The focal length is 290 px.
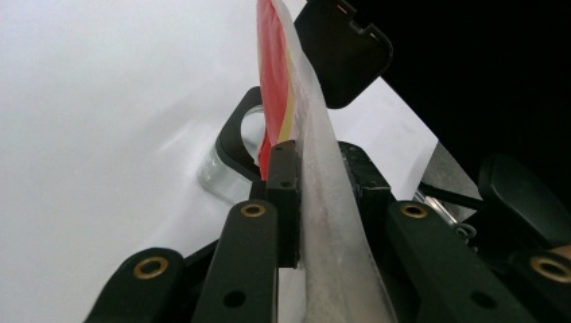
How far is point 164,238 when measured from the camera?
9.43 inches

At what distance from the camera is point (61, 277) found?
201mm

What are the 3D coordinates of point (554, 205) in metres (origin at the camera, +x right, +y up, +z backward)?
(0.325, -0.053, -0.351)

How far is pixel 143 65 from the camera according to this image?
0.284 meters

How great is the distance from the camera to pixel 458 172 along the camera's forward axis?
146.5 centimetres

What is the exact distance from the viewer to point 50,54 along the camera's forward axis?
24.9 cm

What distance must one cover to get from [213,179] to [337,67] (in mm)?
136

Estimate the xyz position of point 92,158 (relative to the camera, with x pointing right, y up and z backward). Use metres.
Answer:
(-0.157, 0.003, -0.236)

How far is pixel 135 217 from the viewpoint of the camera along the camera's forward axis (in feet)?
0.772

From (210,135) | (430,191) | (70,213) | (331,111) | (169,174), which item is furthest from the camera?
(430,191)

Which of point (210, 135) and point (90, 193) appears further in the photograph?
point (210, 135)

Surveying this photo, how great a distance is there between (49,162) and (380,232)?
0.823 feet

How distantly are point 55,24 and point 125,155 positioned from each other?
136 mm

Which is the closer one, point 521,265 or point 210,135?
point 521,265

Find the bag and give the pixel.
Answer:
(278, 81)

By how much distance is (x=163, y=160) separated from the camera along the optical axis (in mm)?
261

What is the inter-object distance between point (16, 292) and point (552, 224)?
1.644ft

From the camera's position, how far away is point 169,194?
0.831ft
